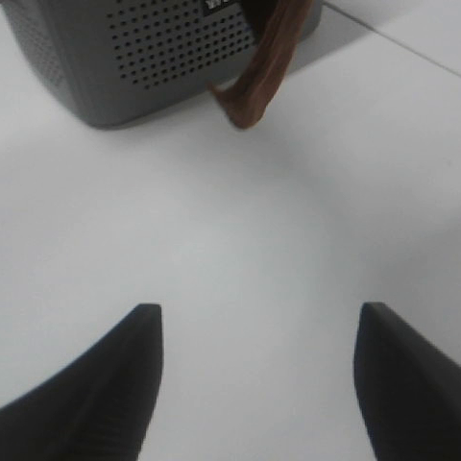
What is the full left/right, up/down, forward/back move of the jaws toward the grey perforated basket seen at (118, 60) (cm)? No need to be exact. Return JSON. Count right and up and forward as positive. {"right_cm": -11, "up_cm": 5, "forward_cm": 31}
